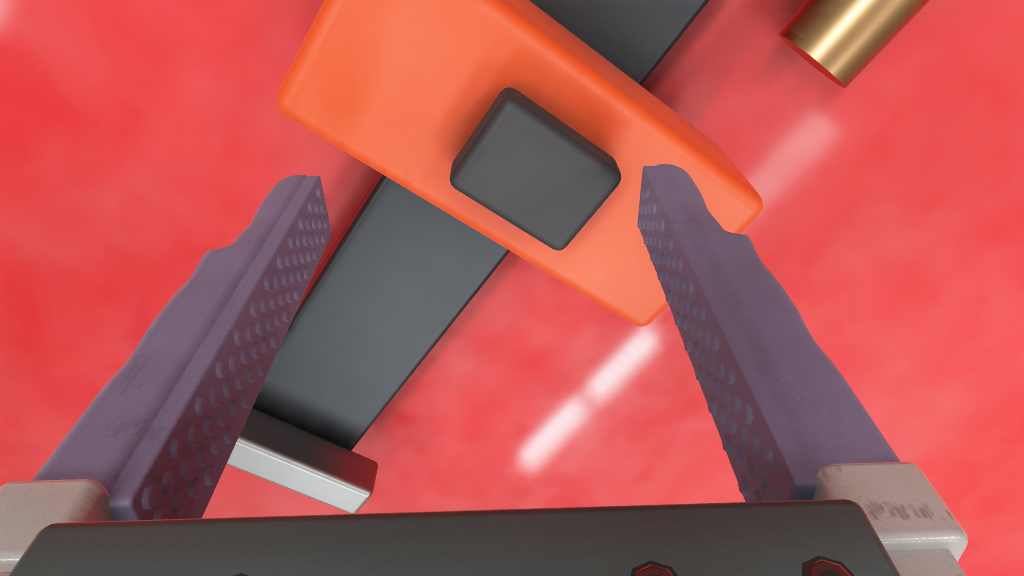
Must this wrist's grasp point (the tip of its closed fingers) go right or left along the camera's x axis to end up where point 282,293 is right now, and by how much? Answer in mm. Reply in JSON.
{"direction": "left", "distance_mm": 39}

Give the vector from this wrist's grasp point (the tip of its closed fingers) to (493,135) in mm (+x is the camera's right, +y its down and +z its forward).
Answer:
(3, -17, 2)

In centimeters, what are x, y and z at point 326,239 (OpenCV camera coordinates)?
(-4.8, -1.2, 16.5)

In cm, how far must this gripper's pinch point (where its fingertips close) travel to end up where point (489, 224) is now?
3.3

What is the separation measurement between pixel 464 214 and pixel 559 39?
0.057 m

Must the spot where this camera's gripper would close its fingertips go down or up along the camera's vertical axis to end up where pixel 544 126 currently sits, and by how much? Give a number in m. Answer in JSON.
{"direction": "up", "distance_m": 0.019}

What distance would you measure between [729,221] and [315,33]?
13.2cm

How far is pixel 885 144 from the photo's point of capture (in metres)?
0.267

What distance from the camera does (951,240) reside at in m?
0.292

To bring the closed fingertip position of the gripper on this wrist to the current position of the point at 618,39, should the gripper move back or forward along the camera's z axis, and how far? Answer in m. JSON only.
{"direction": "forward", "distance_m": 0.053}

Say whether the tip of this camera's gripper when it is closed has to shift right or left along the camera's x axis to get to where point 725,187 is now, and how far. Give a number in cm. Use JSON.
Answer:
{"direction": "right", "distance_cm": 7.2}

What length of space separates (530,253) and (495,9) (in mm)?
73

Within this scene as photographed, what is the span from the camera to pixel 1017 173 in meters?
0.275

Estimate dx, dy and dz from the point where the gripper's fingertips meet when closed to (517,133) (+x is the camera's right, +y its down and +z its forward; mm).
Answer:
(9, -18, 1)

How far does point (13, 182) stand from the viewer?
0.878ft

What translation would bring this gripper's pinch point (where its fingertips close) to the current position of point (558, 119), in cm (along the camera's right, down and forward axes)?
(2.0, -2.4, 1.1)

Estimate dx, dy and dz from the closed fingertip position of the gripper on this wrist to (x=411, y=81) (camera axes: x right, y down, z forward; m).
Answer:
(-0.020, -0.033, 0.008)

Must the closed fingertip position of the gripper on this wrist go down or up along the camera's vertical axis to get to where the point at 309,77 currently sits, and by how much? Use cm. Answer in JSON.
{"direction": "up", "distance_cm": 3.4}

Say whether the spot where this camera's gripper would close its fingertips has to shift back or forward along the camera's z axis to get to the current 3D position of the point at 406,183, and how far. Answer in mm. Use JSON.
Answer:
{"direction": "forward", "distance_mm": 25}

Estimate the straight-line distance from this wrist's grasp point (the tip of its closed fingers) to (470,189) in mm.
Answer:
11
